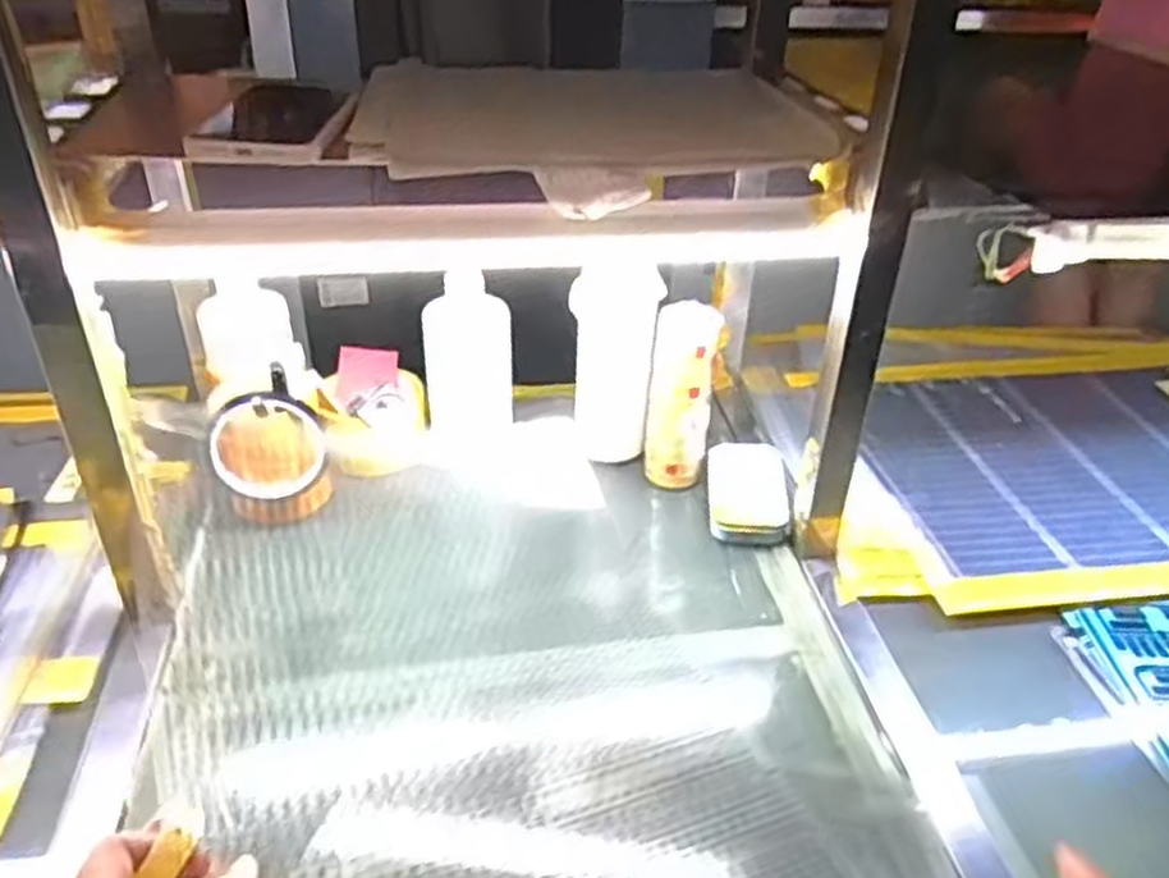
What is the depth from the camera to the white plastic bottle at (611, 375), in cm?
82.3
